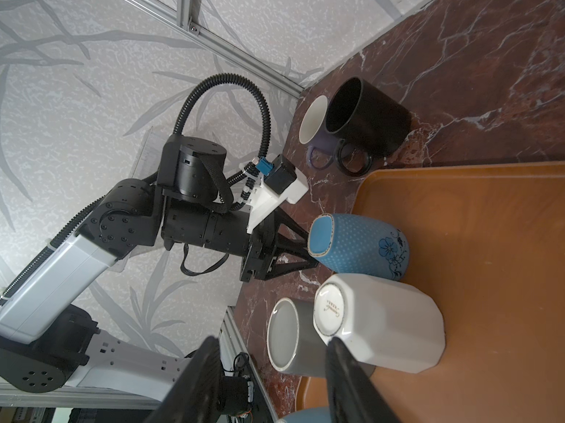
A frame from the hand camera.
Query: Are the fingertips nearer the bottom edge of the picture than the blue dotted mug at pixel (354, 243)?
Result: Yes
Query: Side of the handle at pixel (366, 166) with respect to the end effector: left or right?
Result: Right
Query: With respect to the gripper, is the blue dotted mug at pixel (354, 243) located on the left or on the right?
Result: Right
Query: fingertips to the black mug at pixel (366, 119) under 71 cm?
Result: Yes
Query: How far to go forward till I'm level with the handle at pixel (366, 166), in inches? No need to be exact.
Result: 13 in
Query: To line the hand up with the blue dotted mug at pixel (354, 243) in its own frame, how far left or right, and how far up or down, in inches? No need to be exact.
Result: Right 4 in / down 3 in
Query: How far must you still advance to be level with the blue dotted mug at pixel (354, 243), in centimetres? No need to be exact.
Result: 17 cm
